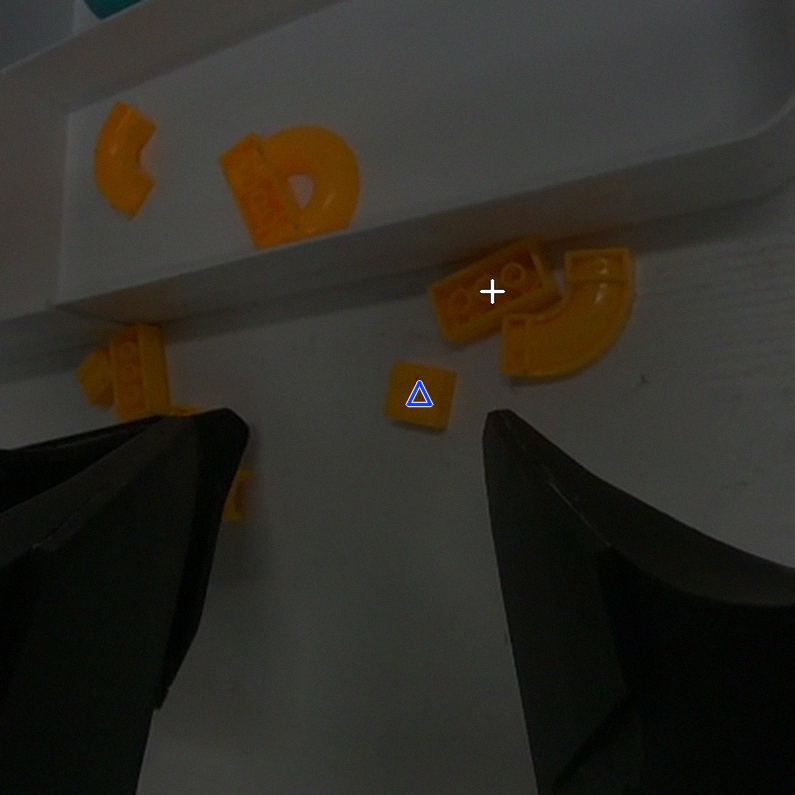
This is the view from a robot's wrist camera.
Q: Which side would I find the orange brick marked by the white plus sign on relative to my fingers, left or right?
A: right
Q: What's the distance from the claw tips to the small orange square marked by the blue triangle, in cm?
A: 6.4 centimeters
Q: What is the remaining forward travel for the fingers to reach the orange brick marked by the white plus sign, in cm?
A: 6.0 centimeters
